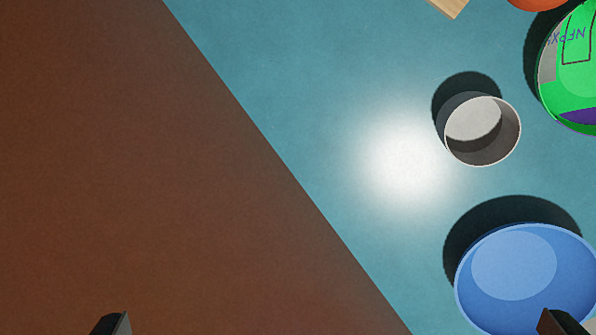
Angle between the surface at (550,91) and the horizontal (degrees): 32 degrees
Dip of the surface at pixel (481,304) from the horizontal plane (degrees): 51 degrees
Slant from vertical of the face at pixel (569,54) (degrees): 90 degrees
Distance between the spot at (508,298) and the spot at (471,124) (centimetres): 21.1cm
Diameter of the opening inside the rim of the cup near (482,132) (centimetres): 6.4cm
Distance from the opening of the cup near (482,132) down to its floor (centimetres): 4.4cm
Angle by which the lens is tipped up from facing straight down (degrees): 20 degrees
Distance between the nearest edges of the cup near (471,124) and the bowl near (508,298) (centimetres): 6.9cm
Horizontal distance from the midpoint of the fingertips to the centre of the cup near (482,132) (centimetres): 11.9cm
